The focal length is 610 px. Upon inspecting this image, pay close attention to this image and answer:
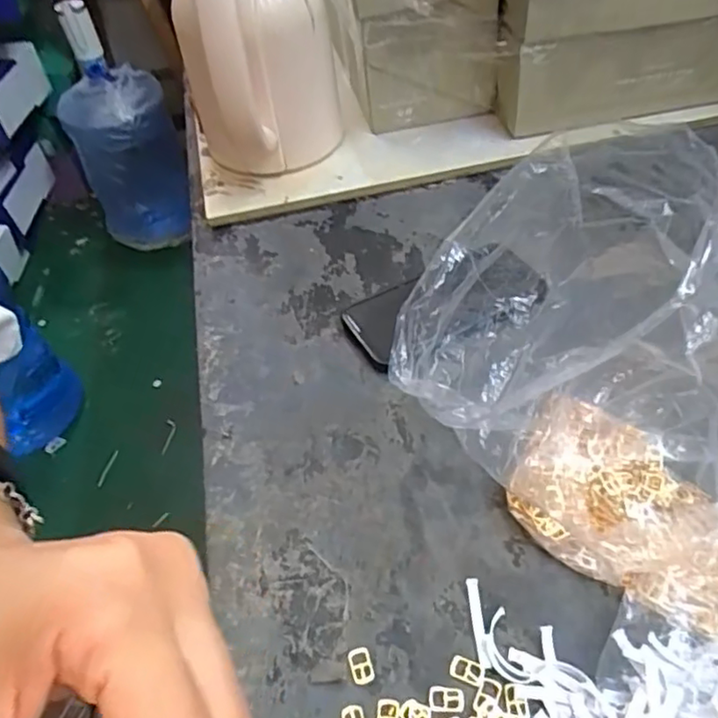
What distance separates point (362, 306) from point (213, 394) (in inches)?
5.60

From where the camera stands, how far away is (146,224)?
1.73 meters

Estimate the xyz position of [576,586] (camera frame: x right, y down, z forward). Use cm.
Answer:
(13.1, 13.7, 35.6)

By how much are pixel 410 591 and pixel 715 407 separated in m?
0.21

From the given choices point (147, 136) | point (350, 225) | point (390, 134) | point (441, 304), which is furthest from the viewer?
point (147, 136)

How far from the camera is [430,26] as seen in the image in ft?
1.96

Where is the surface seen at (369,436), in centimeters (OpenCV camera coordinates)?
(0.8, 5.7, 44.1)

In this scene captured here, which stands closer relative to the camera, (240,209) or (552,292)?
(552,292)

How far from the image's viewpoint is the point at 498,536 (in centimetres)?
38.1

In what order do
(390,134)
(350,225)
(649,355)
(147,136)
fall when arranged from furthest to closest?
(147,136) > (390,134) > (350,225) > (649,355)

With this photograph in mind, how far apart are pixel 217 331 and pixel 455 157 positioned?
0.30 meters

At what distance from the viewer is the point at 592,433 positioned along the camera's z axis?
1.292 feet

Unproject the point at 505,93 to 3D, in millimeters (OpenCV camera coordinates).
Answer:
(158, -286, 648)

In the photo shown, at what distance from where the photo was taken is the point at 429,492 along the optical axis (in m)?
0.41

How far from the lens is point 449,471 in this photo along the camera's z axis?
41.6 cm

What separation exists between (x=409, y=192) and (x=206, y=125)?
227mm

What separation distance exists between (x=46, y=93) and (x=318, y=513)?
1.74 metres

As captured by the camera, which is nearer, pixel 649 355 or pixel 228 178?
pixel 649 355

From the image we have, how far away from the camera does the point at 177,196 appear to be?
1648 millimetres

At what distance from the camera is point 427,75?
63.7 cm

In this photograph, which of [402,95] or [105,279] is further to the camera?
[105,279]

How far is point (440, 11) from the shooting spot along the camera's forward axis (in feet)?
1.93

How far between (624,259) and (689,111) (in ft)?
1.56
